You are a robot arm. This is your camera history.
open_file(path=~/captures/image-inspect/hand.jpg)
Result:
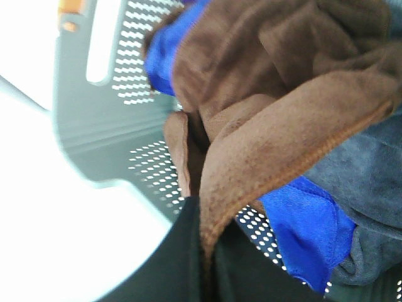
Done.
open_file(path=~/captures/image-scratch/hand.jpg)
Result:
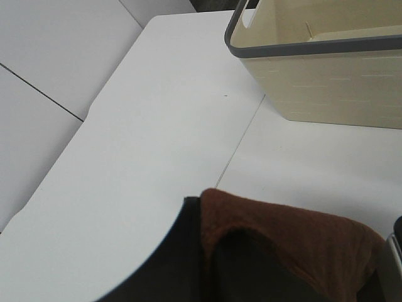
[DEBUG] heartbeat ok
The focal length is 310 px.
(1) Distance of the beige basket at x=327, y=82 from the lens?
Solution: 42.1 cm.
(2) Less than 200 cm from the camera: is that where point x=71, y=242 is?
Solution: Yes.
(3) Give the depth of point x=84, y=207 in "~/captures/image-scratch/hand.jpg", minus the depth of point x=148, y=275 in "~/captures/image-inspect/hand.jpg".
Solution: 70.6 cm.
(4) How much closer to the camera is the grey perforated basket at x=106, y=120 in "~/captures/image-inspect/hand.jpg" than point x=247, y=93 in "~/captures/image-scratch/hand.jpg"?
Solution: 31.0 cm.
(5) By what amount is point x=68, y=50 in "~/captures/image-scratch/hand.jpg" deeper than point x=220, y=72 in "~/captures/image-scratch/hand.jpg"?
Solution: 22.1 cm.
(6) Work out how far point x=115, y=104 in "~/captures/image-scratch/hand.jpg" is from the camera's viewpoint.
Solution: 94.6 cm.
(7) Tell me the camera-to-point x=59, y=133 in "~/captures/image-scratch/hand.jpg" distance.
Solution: 100.0 cm.
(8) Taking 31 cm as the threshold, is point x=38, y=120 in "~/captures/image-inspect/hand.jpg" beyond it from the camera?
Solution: Yes.
